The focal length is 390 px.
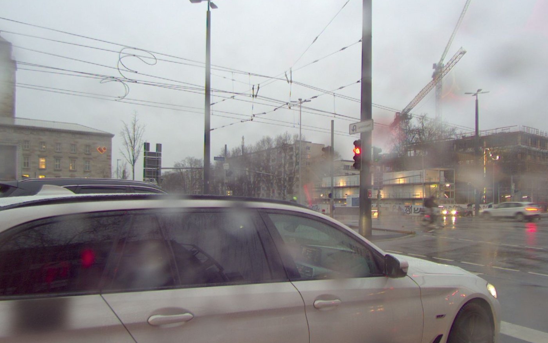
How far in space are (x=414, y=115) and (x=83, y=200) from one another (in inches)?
558

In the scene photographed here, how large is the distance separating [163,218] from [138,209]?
0.18 meters

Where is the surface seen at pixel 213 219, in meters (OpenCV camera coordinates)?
(-0.35, 0.27, 2.21)

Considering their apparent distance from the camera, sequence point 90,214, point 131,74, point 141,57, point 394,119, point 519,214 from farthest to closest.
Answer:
point 519,214 > point 394,119 > point 131,74 > point 90,214 > point 141,57

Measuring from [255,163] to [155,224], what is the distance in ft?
71.3

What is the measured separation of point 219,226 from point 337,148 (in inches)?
525

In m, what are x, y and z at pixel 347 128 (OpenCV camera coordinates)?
(2.85, -1.61, 15.44)

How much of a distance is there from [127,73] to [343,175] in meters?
13.8

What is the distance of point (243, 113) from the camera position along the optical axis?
2323cm

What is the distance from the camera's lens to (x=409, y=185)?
260ft

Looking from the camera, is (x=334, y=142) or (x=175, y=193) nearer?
(x=175, y=193)

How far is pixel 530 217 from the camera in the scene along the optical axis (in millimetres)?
32634

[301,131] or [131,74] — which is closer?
[131,74]

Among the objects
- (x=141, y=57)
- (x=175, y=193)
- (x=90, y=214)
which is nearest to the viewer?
(x=141, y=57)

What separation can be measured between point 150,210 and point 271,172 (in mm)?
51403

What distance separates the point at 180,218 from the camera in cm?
215

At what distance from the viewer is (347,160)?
602 inches

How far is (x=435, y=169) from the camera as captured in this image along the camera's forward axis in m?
79.5

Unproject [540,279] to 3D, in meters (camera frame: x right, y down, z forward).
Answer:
(4.77, 1.87, 7.17)

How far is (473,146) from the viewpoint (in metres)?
48.7

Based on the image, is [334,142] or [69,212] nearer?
[69,212]

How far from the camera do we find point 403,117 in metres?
14.8

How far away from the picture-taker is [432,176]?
77.5 m
